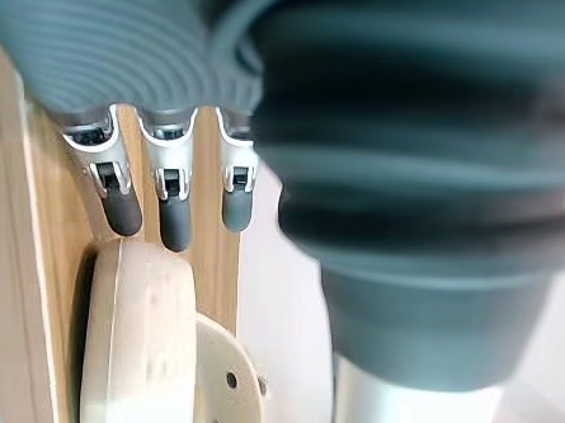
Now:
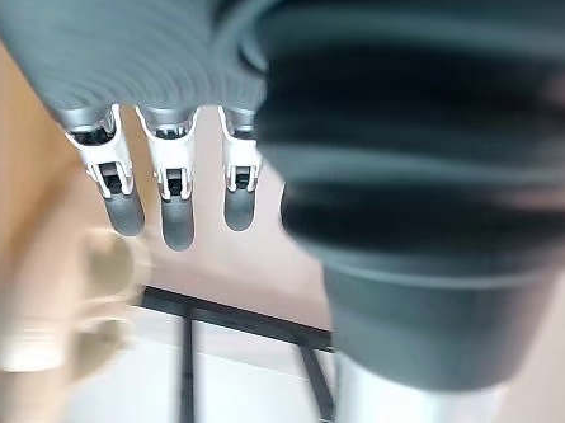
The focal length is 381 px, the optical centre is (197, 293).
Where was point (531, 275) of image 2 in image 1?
on the gripper
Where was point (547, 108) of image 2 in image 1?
on the gripper
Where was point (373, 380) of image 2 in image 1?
on the gripper
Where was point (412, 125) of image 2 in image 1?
on the gripper
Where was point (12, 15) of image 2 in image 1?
on the gripper
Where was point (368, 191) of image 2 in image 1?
on the gripper
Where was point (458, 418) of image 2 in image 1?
on the gripper
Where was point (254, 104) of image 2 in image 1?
on the gripper
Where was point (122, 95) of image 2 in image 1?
on the gripper
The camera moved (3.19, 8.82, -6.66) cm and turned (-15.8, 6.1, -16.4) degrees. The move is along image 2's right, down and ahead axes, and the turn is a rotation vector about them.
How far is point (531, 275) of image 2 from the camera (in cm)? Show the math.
Match in image 1: it moves with the camera, so can't triangulate
Depth ≈ 4.8 cm
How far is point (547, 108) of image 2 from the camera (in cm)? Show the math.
Match in image 1: it moves with the camera, so can't triangulate
Depth ≈ 4.0 cm
